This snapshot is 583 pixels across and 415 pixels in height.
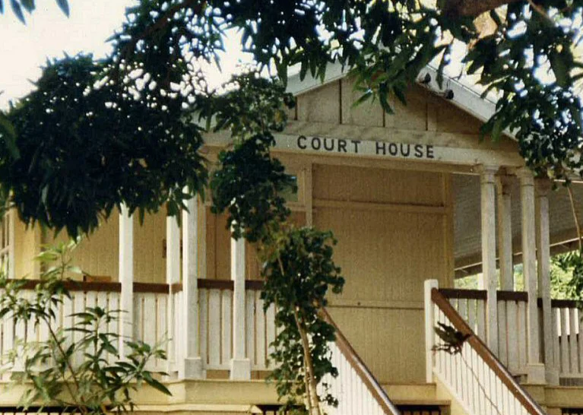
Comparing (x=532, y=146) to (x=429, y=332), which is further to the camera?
(x=429, y=332)

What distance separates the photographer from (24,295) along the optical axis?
40.7ft

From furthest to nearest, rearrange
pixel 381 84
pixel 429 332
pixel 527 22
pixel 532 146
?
pixel 429 332 → pixel 532 146 → pixel 381 84 → pixel 527 22

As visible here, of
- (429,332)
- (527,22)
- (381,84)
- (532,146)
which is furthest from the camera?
(429,332)

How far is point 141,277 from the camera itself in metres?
14.4

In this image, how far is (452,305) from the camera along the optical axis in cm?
1403

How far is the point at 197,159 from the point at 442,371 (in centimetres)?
543

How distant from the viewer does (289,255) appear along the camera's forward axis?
31.0 feet

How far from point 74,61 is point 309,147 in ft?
17.3

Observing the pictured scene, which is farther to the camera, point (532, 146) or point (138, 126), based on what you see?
point (532, 146)

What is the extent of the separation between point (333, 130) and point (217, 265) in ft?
8.02

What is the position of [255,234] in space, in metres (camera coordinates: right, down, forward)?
(-0.29, 0.22, 9.58)

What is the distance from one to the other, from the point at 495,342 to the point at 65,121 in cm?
750

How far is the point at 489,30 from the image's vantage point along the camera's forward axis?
23.5m

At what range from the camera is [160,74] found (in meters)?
9.15

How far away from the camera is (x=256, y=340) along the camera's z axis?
1302cm

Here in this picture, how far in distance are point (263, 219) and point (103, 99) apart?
1.67 meters

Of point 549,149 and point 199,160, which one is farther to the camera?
point 549,149

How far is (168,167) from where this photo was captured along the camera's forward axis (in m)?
8.93

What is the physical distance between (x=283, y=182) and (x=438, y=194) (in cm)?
709

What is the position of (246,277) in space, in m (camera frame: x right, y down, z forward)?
(-0.57, 0.88, 14.87)

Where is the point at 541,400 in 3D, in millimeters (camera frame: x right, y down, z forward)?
(2986, 2312, 14126)

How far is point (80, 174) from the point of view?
8.18 meters
